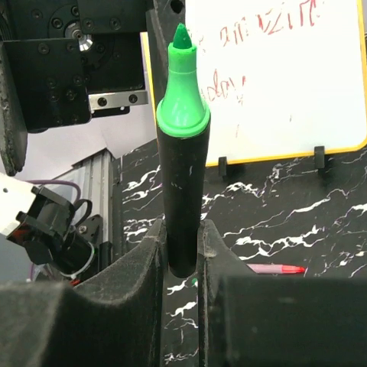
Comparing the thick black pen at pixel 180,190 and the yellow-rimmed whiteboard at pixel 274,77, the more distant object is the yellow-rimmed whiteboard.
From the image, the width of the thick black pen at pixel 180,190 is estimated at 1.5 centimeters.
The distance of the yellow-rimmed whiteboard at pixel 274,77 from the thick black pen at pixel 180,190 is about 41.3 centimeters.
